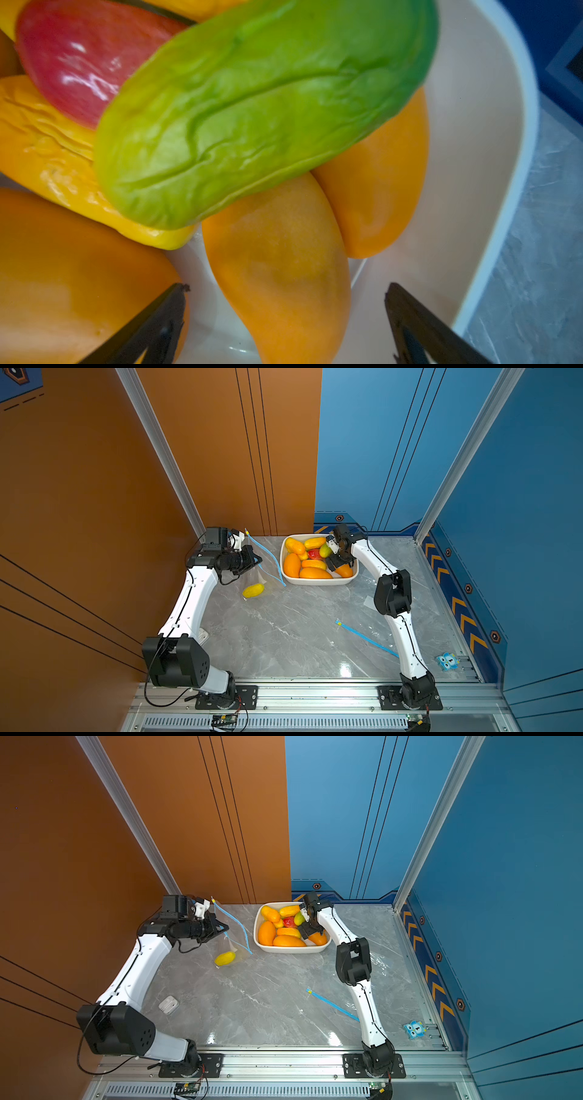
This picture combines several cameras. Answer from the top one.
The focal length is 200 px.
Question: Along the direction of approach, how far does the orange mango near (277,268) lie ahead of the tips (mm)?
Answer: The orange mango near (277,268): 8 mm.

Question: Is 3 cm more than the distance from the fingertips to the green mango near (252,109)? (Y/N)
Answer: N

